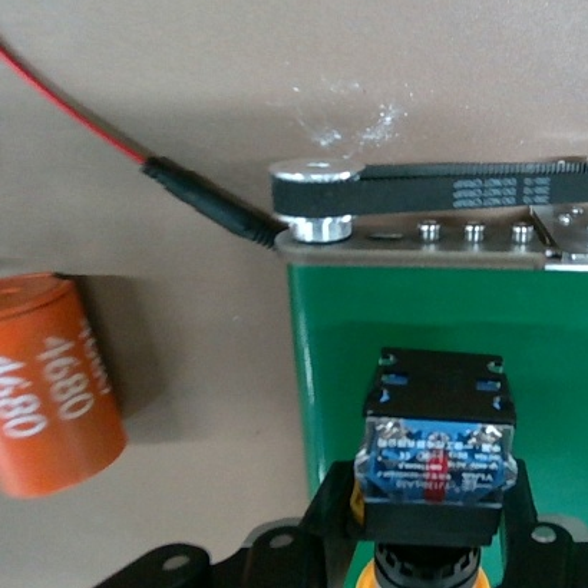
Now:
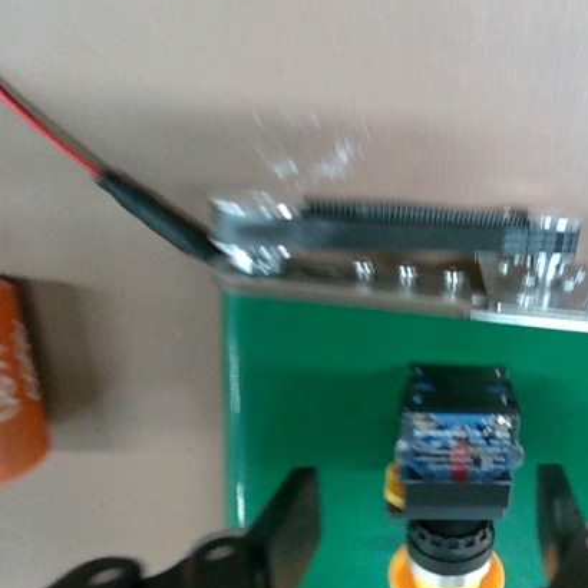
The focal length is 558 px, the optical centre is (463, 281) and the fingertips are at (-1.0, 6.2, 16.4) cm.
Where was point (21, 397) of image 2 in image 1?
[92, 392]
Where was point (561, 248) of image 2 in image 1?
out of view
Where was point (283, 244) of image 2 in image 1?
[344, 212]
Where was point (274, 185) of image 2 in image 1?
[321, 155]
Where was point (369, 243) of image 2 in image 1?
[430, 204]
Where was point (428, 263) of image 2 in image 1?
[489, 219]
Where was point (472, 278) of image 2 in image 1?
[539, 231]
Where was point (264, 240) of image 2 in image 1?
[324, 209]
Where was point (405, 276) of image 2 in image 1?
[472, 234]
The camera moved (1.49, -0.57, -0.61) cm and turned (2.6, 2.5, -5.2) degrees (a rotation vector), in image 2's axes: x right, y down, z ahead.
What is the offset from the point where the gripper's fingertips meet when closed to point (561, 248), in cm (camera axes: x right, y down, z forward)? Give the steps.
In image 1: out of view, so can't triangulate
Depth ≈ 20.6 cm
Right of the camera = (x − centre x) × depth / focal length = (561 − 463) × 20.6 / 558 = 3.6 cm
Down from the camera = (y − centre y) × depth / focal length = (248 − 281) × 20.6 / 558 = -1.2 cm
Offset = (right, down, depth) − fingertips = (3.6, -1.2, 20.6) − (-1.0, 6.2, 16.4) = (4.6, -7.4, 4.2) cm
Between the fingers? no
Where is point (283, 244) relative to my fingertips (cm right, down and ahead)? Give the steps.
In image 1: (344, 212)
Lens distortion: small
Corrected for the turn = (344, 212) rotated by (-2.6, -2.5, 5.2) degrees = (325, 225)
Disparity in x = 325 − 283 = 42 px
Pixels from centre = 325 − 463 = -138 px
Depth = (focal length × move right − pixels from centre × move ahead) / disparity = (558 × 1.49 − (-138) × (-0.61)) / 42 = (831.42 − 84.18) / 42 = 747.24 / 42 = 17.8 cm
Right of the camera = (x − centre x) × depth / focal length = (283 − 463) × 17.8 / 558 = -5.7 cm
Down from the camera = (y − centre y) × depth / focal length = (244 − 281) × 17.8 / 558 = -1.2 cm
Offset = (right, down, depth) − fingertips = (-5.7, -1.2, 17.8) − (-1.0, 6.2, 16.4) = (-4.7, -7.4, 1.4) cm
Between the fingers? no
